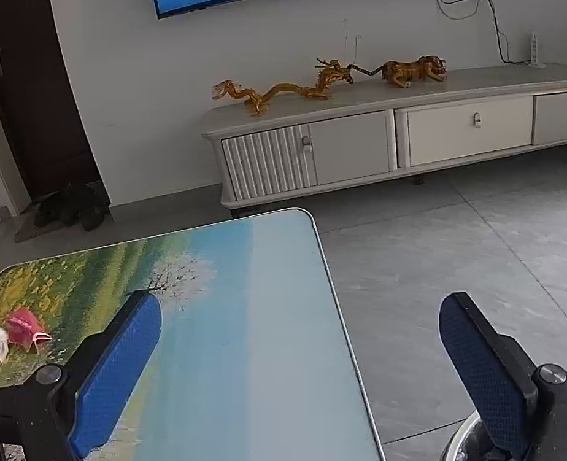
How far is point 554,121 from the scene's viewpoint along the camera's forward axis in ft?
3.941

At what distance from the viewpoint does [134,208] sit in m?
1.628

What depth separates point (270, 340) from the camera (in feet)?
1.167

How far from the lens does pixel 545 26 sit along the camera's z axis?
1257mm

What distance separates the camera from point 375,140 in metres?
1.227

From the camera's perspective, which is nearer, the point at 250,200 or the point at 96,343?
the point at 96,343

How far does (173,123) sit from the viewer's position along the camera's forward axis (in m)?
1.428

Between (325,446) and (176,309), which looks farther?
(176,309)

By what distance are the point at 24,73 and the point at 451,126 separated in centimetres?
236.6

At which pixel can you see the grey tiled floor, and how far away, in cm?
(520, 245), 102.0 cm

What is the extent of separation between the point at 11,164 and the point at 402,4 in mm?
2474

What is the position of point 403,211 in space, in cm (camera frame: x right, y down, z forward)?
(43.0, -6.4, 131.2)

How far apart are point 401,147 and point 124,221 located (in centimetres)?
125.3

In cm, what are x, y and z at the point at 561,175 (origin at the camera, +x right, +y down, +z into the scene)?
(117.5, -20.3, 127.5)

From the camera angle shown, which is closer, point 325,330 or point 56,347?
point 325,330

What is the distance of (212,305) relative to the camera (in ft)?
1.357

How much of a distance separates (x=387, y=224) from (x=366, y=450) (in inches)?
42.62

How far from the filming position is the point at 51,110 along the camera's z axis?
1.927 meters
